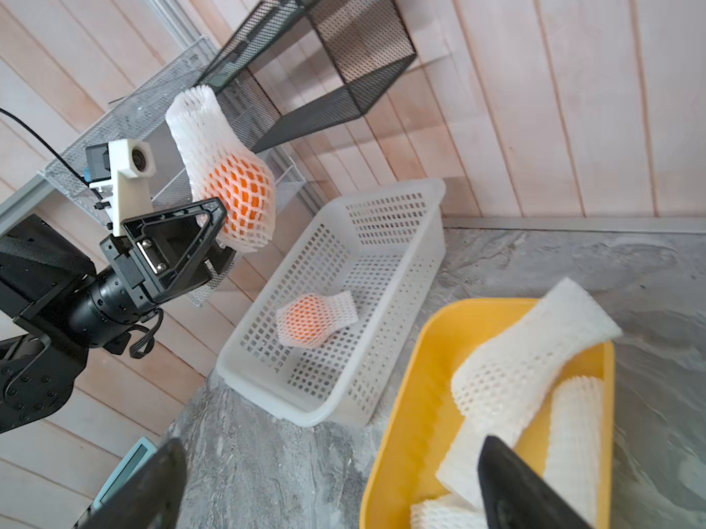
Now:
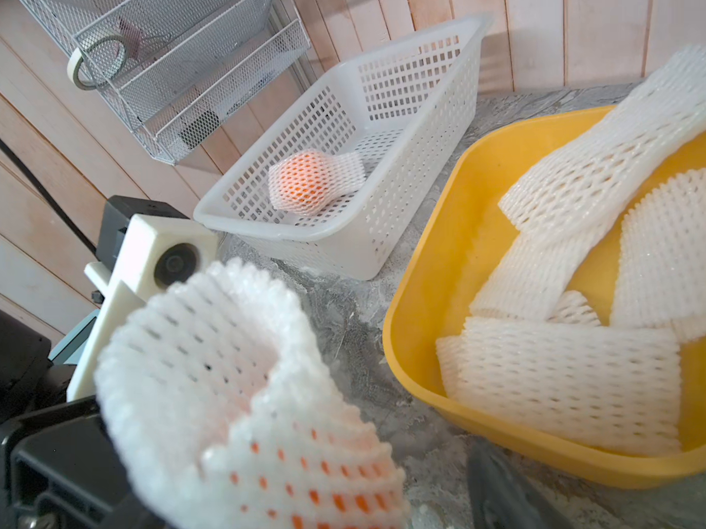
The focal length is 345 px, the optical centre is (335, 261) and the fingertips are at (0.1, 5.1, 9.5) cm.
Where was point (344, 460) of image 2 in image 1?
out of view
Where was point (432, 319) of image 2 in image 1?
[408, 484]
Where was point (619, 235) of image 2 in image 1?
[548, 415]
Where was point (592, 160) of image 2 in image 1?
[508, 369]
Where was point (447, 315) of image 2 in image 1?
[421, 476]
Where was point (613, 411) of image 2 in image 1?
out of view
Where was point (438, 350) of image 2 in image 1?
[411, 518]
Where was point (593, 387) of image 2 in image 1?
out of view
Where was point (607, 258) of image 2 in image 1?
[539, 436]
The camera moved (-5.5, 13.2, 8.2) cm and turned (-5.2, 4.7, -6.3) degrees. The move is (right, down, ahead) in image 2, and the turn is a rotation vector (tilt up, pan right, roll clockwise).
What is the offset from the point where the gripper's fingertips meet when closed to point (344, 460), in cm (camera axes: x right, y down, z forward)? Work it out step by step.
In image 1: out of view, so can't triangulate
Depth by eye ≈ 7.8 cm
Right of the camera ≈ 0.2 cm
Down from the camera ≈ 4.2 cm
From the fingertips = (right, down, depth) - fingertips = (0.2, 4.2, 7.8) - (0.1, 5.1, 9.5) = (0.1, -0.9, -1.7) cm
Would the fingertips close on that exact spot? maybe
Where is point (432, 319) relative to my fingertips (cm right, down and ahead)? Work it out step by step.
In image 1: (408, 484)
Lens distortion: small, but non-square pixels can throw off triangulation
Depth by eye ≈ 25.9 cm
Right of the camera ≈ 7.3 cm
Down from the camera ≈ 4.1 cm
From the fingertips = (right, down, depth) - fingertips = (7.3, 4.1, 25.9) - (0.1, 5.1, 9.5) = (7.2, -1.0, 16.4) cm
Would the fingertips close on that exact spot? no
